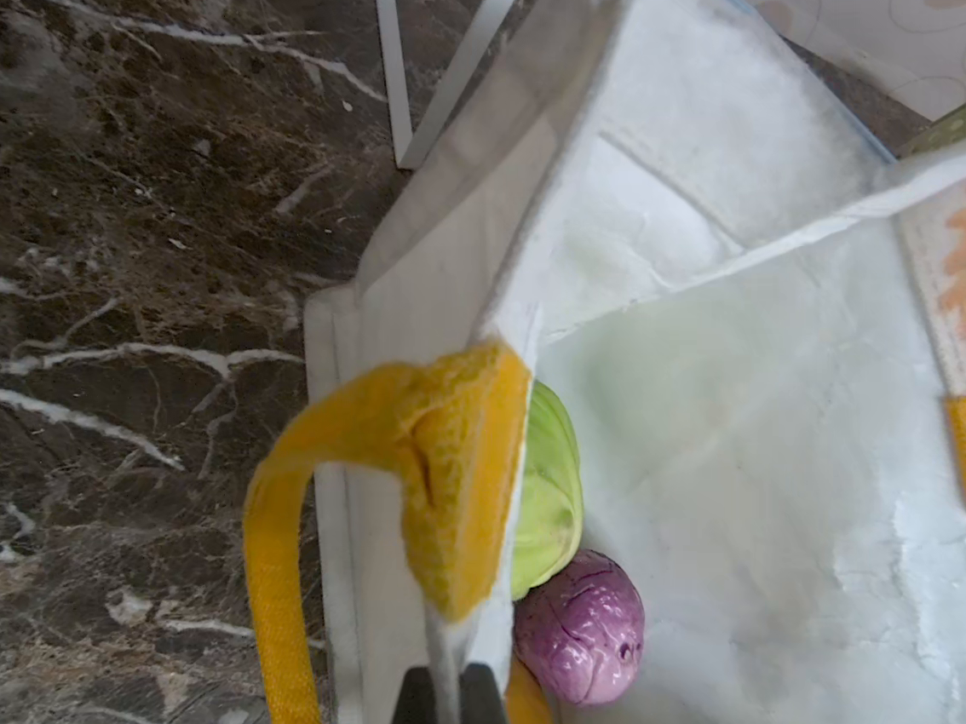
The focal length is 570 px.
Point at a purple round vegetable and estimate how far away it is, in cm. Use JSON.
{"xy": [579, 618], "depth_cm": 24.1}
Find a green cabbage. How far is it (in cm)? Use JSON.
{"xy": [550, 491], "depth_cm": 23.6}
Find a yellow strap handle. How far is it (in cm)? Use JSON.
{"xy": [431, 423], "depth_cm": 8.1}
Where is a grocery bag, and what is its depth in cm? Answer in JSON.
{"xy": [795, 317], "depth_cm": 19.5}
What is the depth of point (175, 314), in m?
0.27
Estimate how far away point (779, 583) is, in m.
0.23
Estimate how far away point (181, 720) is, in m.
0.23
